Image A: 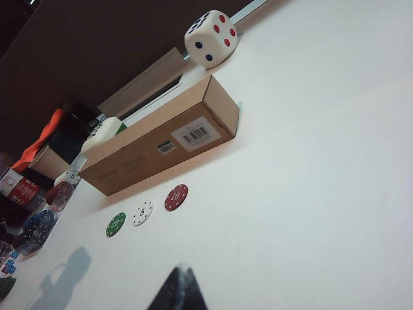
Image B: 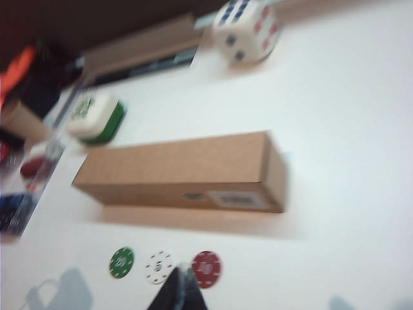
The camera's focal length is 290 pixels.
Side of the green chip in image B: left.
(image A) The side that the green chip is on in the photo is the left.
